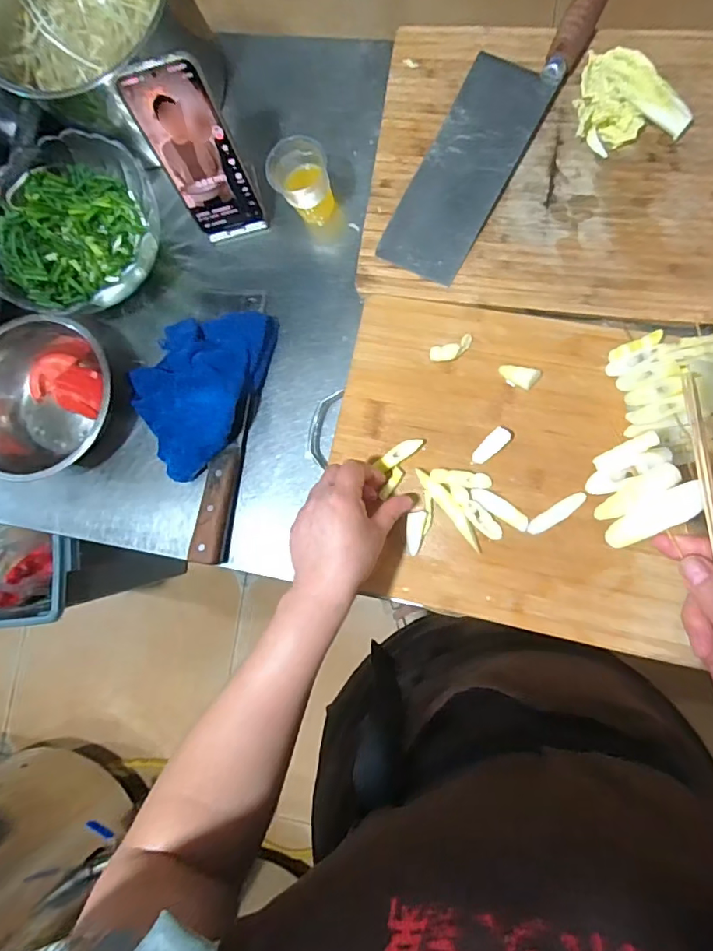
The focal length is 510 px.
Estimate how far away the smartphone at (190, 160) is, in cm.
49.7
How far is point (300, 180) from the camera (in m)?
0.500
